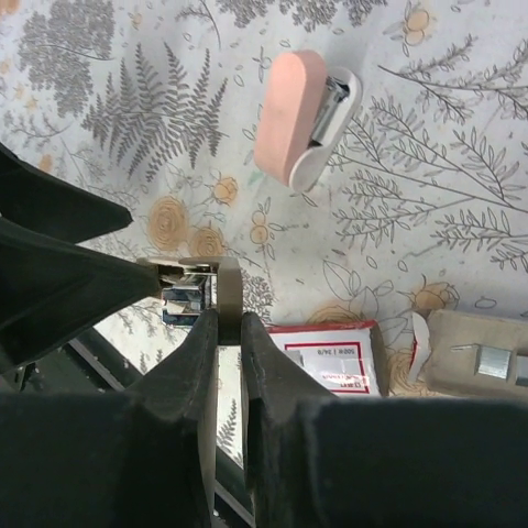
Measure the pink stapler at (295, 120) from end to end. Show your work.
Real size ≈ 5.6 cm
Opposite edges: (267, 172), (325, 66)
Size in the image = √((325 - 267)² + (172 - 66)²) = 121 px
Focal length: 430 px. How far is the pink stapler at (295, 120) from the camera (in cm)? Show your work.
Depth = focal length · real size / size in the image = 430 · 5.6 / 121 = 19.9 cm
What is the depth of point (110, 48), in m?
0.342
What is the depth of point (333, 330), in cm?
21.6
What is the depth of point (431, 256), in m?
0.203
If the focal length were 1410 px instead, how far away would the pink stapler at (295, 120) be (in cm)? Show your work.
Depth = focal length · real size / size in the image = 1410 · 5.6 / 121 = 65.3 cm
